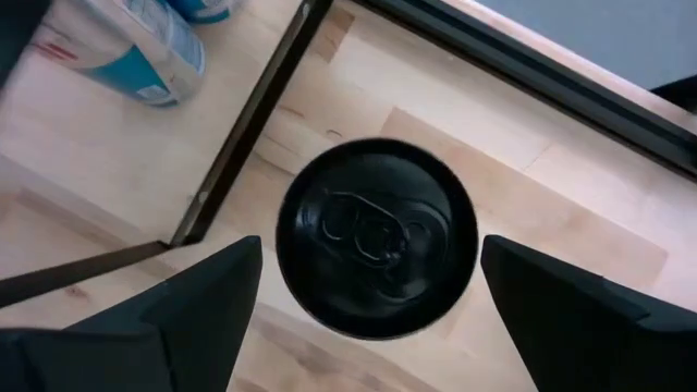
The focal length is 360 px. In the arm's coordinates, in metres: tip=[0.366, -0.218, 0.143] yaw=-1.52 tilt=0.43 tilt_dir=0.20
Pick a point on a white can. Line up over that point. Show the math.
White can: at (124, 41)
Going straight down, the gripper lands at: (380, 252)
Error right in the image ≈ -0.099 m
Error up in the image ≈ 0.080 m
Image right, in the arm's axes = (cos(yaw), sin(yaw)) = (cos(-1.52), sin(-1.52)) = (0.051, -0.999)
Image up, in the arm's axes = (-sin(yaw), cos(yaw)) = (0.999, 0.051)
Move = error right × image right + error up × image up = -0.099 × (0.051, -0.999) + 0.080 × (0.999, 0.051) = (0.075, 0.103) m
Goal = tip + move = (0.366, -0.218) + (0.075, 0.103) = (0.441, -0.115) m
Length of the move = √(0.075² + 0.103²) = 0.127 m
Lined up to begin with (within 0.02 m)? 0.127 ≥ 0.02, so no
